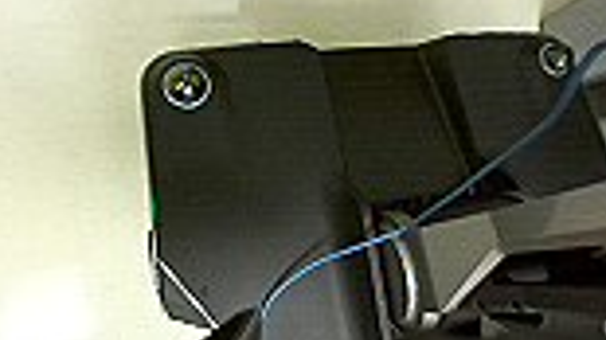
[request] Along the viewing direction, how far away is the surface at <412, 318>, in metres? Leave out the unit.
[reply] 0.341
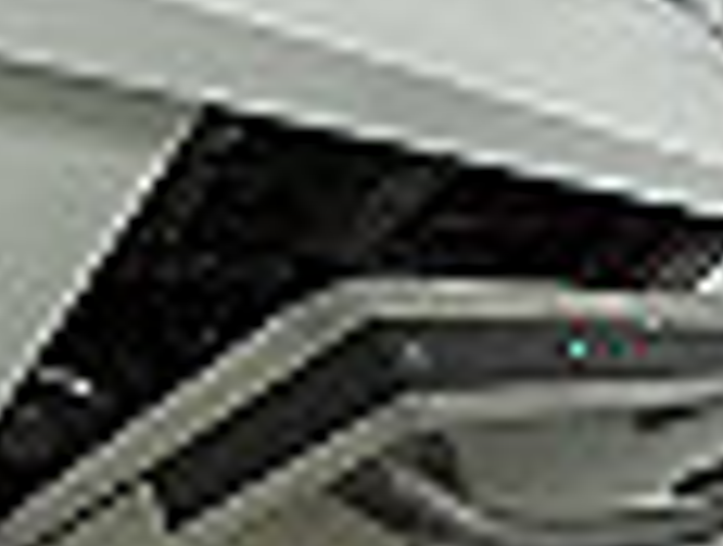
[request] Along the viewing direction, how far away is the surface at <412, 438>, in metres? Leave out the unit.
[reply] 0.446
